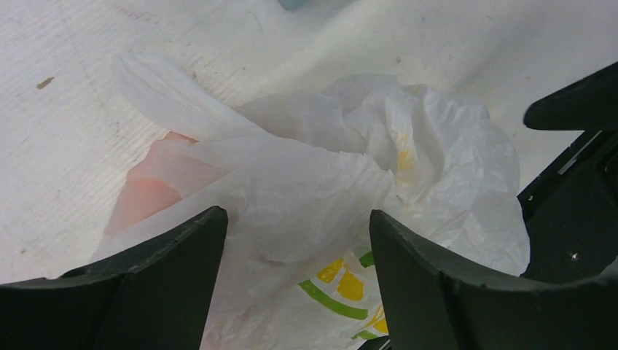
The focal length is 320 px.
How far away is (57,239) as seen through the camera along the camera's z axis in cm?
23.5

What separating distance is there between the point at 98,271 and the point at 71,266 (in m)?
0.22

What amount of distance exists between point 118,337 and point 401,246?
0.257 feet

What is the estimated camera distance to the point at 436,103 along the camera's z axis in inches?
6.87

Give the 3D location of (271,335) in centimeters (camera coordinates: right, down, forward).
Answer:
(-2.2, 9.4, 18.9)

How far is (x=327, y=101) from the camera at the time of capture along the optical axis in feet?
0.62

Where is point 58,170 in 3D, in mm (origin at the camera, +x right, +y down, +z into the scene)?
(-182, -6, 228)

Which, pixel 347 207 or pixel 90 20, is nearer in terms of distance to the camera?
pixel 347 207

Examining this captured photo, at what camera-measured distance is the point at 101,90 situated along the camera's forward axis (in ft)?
0.75

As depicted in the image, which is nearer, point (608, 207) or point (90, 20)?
point (90, 20)

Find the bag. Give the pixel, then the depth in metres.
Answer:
[321,182], 0.150 metres

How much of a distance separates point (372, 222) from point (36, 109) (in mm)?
243

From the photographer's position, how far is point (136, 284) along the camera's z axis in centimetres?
7.4

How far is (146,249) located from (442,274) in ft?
0.26

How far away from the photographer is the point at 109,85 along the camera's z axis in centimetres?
22.9

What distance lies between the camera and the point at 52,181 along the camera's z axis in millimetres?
229

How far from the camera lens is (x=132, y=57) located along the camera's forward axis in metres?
0.23

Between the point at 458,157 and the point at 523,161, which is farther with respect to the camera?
the point at 523,161
